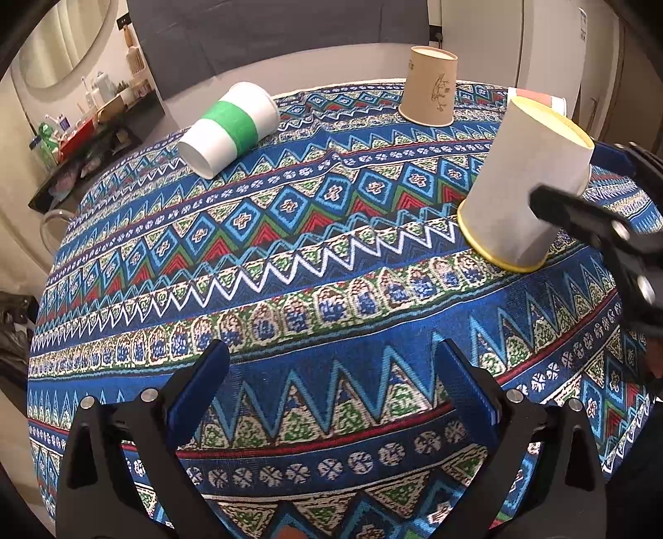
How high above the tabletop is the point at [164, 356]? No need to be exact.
It's 0 centimetres up.
